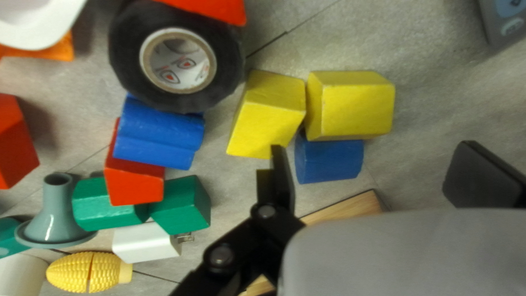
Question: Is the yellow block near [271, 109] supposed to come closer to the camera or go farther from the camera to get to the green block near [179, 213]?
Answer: farther

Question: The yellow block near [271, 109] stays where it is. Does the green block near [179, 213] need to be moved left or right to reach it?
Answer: right

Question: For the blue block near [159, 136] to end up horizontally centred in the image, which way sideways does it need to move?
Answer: right

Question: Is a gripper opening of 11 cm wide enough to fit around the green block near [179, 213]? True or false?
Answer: true

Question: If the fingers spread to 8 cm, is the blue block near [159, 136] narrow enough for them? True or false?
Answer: true

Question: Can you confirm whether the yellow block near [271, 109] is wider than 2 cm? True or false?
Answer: true

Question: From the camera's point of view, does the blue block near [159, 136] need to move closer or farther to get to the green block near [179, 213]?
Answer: farther

